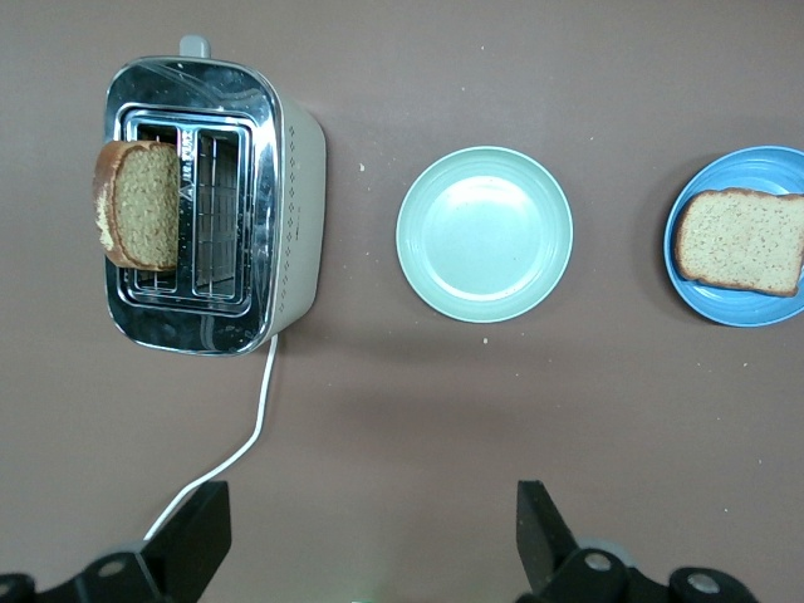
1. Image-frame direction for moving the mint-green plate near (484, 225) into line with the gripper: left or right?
left
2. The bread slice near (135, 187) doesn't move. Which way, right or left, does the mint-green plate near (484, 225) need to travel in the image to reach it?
left
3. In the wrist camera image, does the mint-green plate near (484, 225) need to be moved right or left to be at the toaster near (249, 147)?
left
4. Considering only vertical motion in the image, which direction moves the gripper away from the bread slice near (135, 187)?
down
